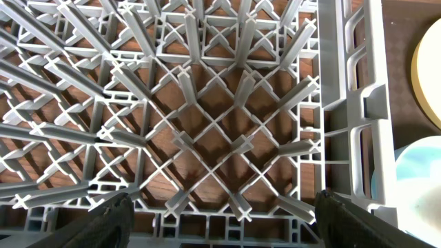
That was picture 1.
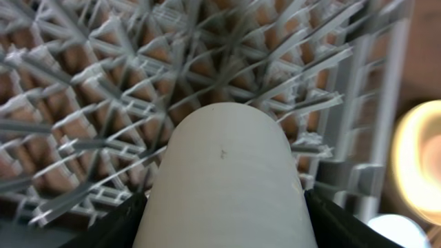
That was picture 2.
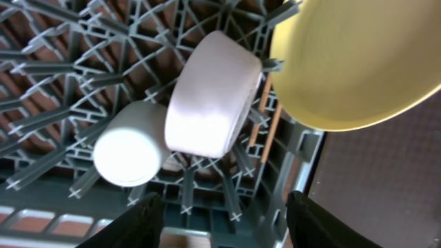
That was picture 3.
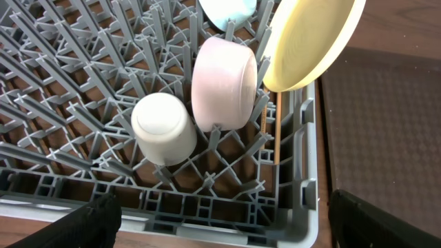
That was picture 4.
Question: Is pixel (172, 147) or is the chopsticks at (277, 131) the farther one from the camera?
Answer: chopsticks at (277, 131)

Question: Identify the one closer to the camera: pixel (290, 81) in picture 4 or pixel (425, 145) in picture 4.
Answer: pixel (290, 81) in picture 4

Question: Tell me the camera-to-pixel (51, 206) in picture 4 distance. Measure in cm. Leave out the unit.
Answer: 21.2

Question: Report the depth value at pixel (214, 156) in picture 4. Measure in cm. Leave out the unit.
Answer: 32.5

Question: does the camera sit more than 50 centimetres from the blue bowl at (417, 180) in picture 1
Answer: no

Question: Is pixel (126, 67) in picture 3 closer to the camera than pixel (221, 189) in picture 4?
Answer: yes

